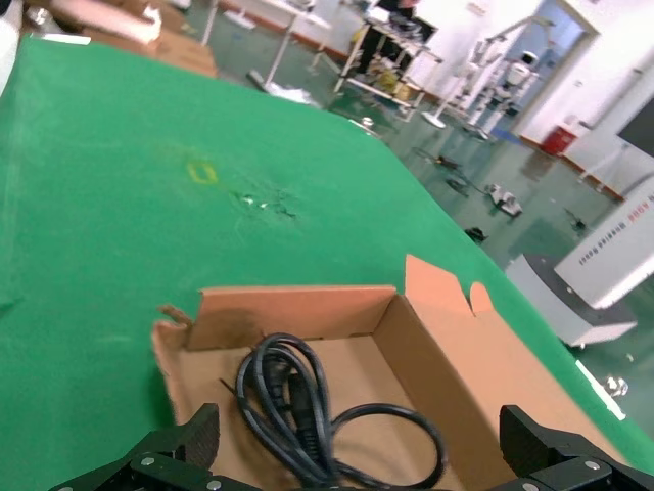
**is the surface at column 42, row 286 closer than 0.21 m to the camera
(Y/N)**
N

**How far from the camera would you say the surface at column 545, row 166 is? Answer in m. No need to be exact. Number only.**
6.2

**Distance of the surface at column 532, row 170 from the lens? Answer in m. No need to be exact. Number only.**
5.6

